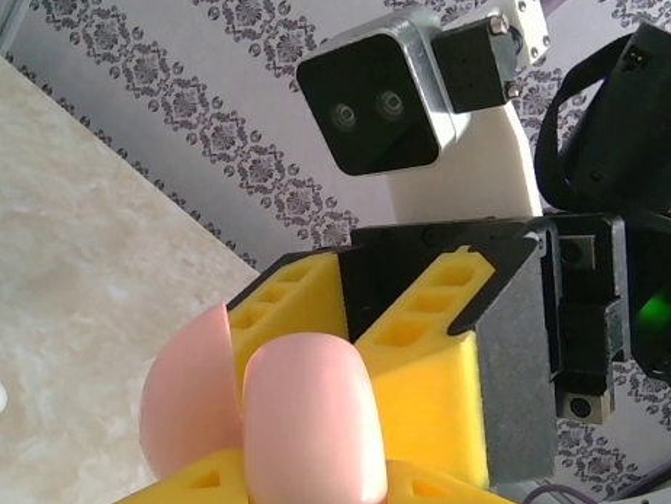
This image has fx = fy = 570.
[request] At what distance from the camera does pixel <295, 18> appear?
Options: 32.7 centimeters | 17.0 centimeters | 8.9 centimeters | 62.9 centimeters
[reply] 62.9 centimeters
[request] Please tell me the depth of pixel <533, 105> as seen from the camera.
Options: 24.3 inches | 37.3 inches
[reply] 24.3 inches
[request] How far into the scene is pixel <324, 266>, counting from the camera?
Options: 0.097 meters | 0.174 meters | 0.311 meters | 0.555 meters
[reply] 0.174 meters
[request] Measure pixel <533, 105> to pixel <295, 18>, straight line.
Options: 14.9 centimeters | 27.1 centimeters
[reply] 27.1 centimeters
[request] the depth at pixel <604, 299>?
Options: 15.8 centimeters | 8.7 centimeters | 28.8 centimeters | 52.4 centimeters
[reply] 15.8 centimeters
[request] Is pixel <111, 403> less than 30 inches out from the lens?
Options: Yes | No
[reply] Yes
